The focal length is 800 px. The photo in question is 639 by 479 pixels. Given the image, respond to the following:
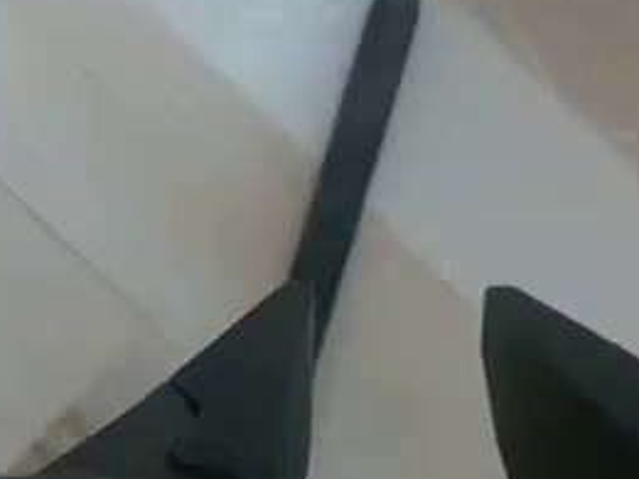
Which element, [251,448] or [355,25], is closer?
[251,448]

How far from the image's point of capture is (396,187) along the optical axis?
15.9 cm

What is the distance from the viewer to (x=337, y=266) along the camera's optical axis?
156 mm

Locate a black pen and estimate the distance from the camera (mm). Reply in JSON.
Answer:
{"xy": [360, 151], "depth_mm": 157}

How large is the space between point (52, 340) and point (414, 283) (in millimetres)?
70

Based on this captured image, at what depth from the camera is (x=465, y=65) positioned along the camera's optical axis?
0.16 meters

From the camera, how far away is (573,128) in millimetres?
163

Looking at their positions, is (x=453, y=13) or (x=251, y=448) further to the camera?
(x=453, y=13)

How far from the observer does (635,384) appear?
0.08m

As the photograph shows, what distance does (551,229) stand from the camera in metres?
0.16

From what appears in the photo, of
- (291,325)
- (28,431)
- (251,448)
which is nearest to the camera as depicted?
(251,448)

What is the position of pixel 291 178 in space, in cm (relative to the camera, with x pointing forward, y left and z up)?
(15.7, 0.5, 1.2)

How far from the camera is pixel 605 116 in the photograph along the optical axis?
0.16m

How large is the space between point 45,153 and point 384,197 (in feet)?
0.22

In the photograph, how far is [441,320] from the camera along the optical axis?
0.524 feet

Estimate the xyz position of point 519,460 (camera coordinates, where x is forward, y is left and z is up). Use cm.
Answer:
(9.3, -2.3, -2.5)

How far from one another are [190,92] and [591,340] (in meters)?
0.10
